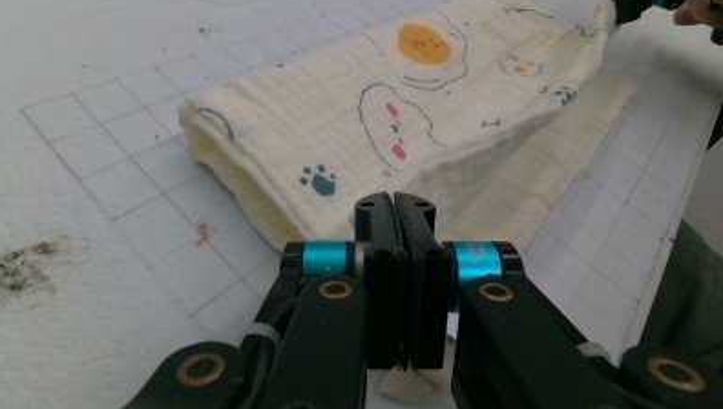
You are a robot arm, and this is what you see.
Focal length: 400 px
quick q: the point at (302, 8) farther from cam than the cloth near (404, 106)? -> Yes.
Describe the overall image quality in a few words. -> Slightly soft and grainy, with muted lighting
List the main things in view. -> Black and blue gripper, folded patterned cloth, white surface with grid lines, part of a hand
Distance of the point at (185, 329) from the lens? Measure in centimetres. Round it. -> 12 centimetres.
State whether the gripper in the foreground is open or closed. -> The gripper is closed, with its two jaws pressed together.
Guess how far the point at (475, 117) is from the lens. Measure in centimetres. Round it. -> 22 centimetres.
